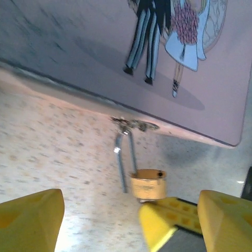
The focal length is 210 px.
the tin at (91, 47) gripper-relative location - left by 0.017 meters; up by 0.063 meters; forward by 0.026 meters
